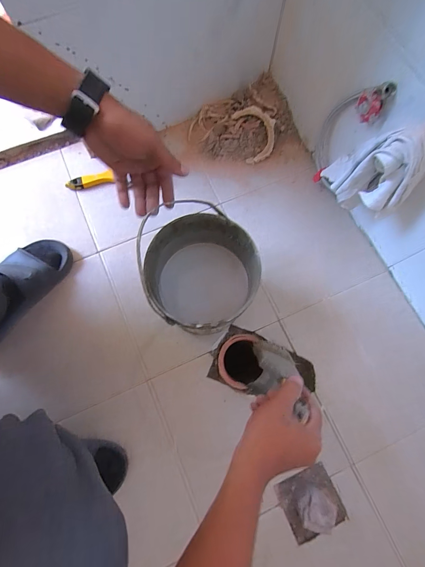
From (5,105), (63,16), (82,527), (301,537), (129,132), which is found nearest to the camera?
(82,527)

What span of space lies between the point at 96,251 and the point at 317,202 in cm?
52.9

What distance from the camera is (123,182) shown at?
0.403m

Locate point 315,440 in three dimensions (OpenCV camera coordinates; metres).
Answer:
(0.125, 0.190, 0.341)

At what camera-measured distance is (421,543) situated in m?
0.509

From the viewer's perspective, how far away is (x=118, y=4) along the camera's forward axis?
527mm

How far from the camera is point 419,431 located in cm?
56.9

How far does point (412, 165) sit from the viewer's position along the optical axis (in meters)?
0.423

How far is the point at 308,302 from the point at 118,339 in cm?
41.3

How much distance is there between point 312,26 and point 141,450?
89.1cm

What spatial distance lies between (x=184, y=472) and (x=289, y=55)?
35.92 inches

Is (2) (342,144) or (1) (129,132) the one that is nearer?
(1) (129,132)

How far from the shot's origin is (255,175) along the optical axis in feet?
2.271

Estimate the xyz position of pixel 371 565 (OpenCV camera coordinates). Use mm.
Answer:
(284, 503, 501)

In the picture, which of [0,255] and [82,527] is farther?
[0,255]

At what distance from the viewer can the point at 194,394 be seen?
56.4 centimetres

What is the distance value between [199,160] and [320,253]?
1.211 feet

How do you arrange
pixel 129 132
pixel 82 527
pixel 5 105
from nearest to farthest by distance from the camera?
pixel 82 527 → pixel 129 132 → pixel 5 105

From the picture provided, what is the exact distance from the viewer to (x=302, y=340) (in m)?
0.593

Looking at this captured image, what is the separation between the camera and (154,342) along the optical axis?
57.5 centimetres

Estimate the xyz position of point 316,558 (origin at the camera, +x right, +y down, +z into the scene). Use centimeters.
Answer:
(18.5, 48.9, 50.0)

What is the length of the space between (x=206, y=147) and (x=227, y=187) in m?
0.119

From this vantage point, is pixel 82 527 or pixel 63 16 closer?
pixel 82 527
